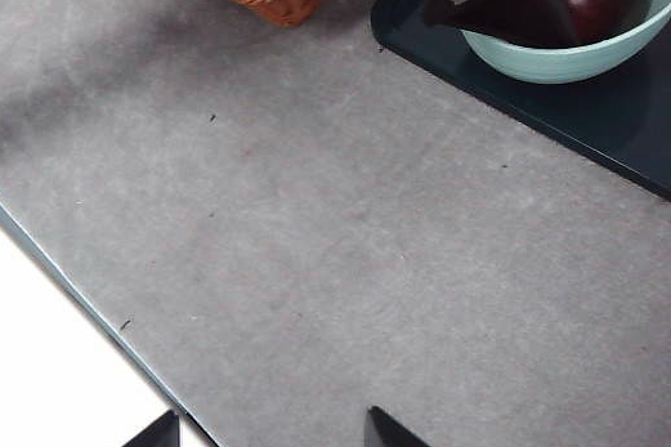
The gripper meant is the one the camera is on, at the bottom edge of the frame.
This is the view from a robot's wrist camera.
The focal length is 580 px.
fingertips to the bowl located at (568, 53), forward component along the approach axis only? Close to 8.0 inches.
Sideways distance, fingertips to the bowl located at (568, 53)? Best guess: 5.7 inches to the right.
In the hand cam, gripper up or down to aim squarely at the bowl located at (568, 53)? Looks like up.
